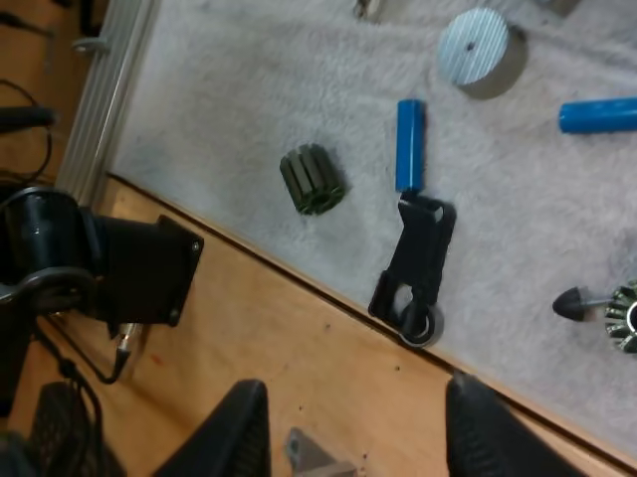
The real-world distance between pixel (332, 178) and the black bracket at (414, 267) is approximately 9.8 cm.
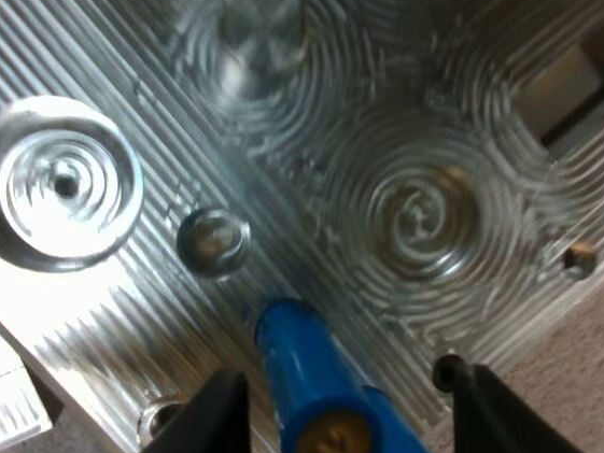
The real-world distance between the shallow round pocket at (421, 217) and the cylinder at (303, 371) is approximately 6.1 cm.
